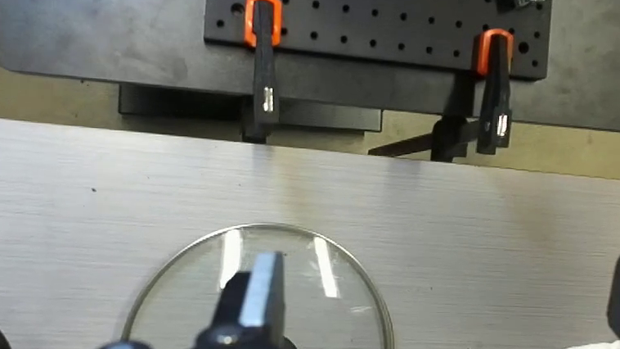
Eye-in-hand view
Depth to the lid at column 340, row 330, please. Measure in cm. 55.6 centimetres
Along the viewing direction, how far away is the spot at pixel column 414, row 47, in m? 0.520 metres
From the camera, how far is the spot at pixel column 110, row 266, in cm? 53.1 centimetres
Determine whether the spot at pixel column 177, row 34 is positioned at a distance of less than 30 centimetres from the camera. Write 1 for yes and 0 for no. 0
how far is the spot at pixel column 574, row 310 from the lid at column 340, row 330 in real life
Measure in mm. 252 millimetres
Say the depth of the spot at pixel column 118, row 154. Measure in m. 0.535 metres
